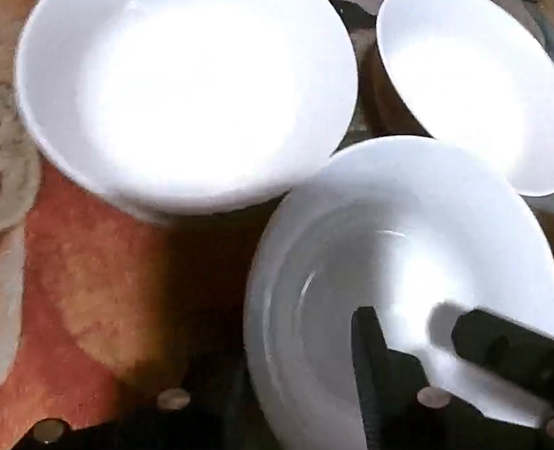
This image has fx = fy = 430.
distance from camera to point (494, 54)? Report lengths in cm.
17.9 cm

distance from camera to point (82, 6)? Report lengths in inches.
4.8 in

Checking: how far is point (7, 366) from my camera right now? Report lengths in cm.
12.2 cm

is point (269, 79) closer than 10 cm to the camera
no

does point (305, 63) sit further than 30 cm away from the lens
no

